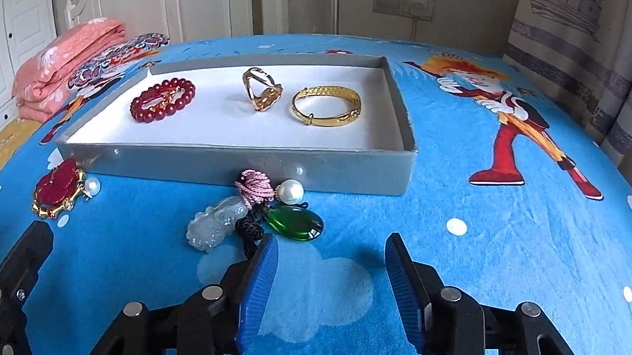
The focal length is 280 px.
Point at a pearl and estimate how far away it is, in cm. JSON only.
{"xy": [290, 191], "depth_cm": 14.6}
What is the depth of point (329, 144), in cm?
19.6
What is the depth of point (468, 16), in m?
0.63
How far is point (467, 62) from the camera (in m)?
0.41
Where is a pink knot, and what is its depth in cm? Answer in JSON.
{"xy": [253, 185], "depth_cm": 14.0}
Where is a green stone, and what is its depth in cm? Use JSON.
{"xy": [295, 222], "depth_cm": 13.7}
